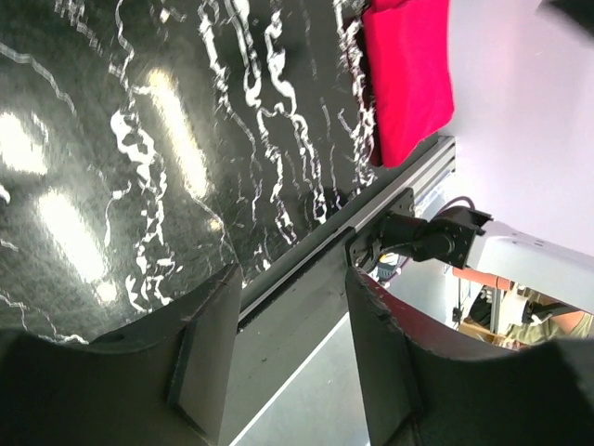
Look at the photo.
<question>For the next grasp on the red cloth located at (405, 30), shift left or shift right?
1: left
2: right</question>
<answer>2</answer>
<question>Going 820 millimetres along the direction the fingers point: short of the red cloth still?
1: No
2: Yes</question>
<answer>1</answer>
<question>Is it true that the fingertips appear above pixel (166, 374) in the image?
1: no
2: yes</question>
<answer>2</answer>
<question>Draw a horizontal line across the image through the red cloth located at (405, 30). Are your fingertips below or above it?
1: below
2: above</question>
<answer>1</answer>
